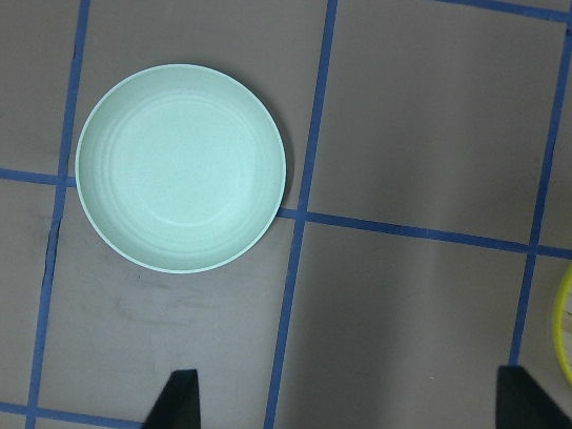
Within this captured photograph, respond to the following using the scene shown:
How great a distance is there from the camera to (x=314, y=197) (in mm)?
497

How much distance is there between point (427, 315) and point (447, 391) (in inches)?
3.27

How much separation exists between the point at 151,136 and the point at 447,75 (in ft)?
1.003

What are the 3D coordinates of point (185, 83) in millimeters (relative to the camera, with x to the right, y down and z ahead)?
(-98, -129, 479)

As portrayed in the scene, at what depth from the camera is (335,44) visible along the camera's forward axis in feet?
1.599

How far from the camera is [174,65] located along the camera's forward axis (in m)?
0.464

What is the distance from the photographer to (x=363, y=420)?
0.511 metres

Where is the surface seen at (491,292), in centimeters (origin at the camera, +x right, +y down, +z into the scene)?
(21.4, 8.2, 49.9)

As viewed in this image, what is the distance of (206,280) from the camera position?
0.505 meters

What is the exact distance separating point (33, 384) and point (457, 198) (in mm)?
477

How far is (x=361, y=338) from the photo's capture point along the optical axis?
0.506m

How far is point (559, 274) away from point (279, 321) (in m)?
0.297

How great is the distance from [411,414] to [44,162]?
458 mm

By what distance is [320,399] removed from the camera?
1.675ft

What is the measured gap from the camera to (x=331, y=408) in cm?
51.1

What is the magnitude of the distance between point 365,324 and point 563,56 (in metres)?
0.344

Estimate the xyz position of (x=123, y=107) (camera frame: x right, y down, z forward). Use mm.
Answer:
(-159, -105, 482)

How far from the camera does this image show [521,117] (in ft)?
1.603
